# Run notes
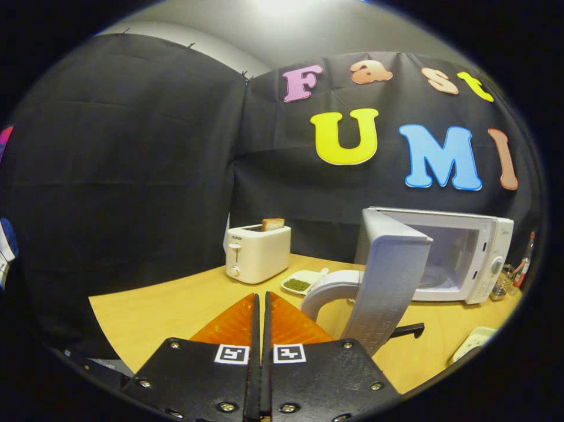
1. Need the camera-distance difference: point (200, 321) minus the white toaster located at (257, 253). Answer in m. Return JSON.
{"estimate_m": -0.198}
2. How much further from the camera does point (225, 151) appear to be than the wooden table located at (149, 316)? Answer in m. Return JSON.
{"estimate_m": 0.709}
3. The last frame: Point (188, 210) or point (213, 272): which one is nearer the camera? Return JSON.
{"estimate": "point (213, 272)"}
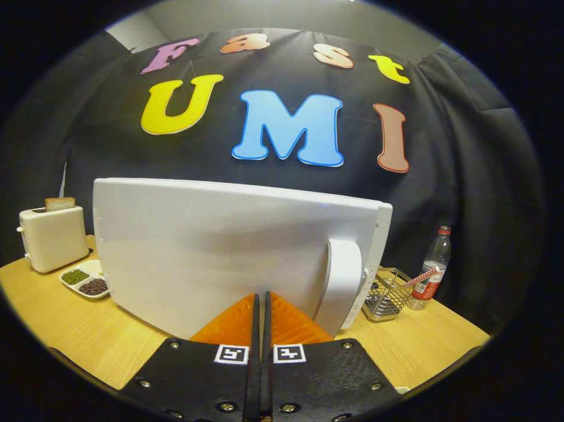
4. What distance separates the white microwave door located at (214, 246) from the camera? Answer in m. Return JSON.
{"estimate_m": 0.142}
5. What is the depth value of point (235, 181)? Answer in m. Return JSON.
{"estimate_m": 0.535}
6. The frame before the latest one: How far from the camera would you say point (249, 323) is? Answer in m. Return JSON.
{"estimate_m": 0.094}
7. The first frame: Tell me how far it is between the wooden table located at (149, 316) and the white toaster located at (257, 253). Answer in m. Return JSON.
{"estimate_m": 0.340}
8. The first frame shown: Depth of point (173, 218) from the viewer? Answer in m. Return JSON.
{"estimate_m": 0.789}
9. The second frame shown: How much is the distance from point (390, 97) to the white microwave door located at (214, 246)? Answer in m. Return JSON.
{"estimate_m": 0.841}
